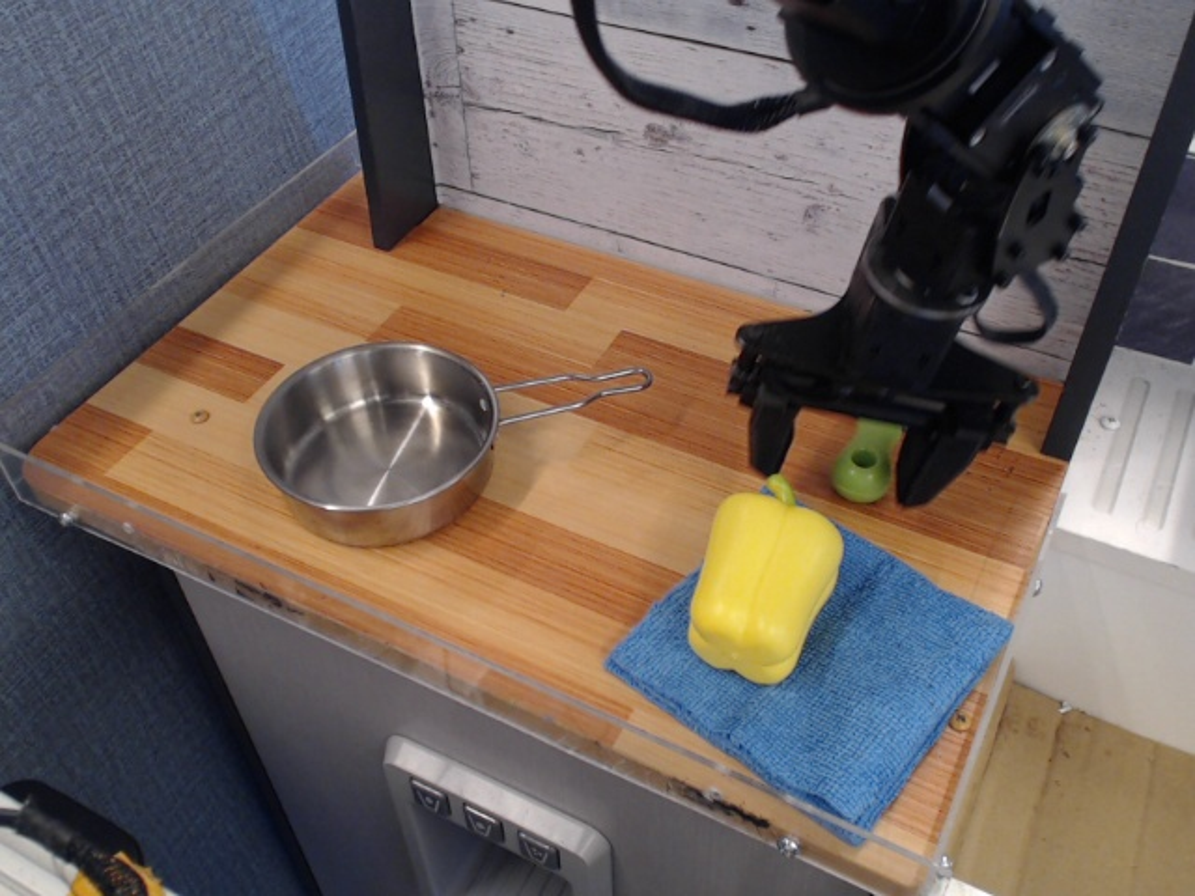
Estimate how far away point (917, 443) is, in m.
0.427
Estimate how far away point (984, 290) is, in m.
0.349
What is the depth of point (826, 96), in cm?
25.1
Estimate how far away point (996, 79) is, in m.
0.272
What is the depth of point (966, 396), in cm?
38.4
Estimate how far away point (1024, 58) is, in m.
0.268
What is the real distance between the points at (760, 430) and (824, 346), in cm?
3.8
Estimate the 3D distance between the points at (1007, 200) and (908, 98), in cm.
7.9
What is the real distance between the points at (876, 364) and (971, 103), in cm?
11.5
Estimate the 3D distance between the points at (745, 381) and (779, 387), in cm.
1.3
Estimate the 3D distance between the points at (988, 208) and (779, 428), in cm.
11.4
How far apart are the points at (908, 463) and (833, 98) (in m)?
0.214
